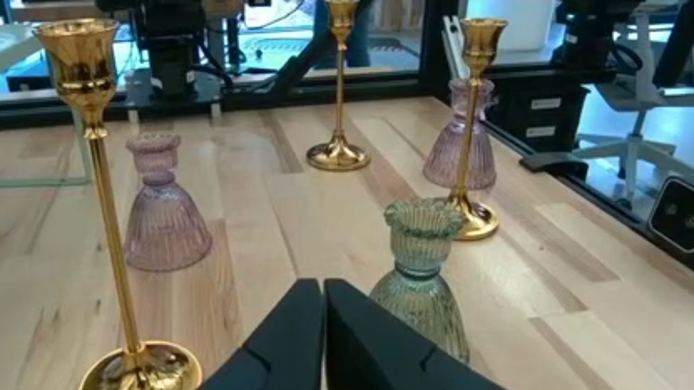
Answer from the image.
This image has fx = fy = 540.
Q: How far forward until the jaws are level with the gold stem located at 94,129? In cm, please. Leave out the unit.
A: 13.5
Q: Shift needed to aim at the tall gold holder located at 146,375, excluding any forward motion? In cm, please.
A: 7.9 to the left, 12.5 down
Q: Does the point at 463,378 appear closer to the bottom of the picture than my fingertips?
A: yes
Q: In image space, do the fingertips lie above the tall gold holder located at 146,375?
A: yes
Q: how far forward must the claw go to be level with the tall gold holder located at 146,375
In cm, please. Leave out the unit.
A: 14.5
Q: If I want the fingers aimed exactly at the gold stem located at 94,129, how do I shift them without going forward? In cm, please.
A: 8.9 to the left, 0.9 up
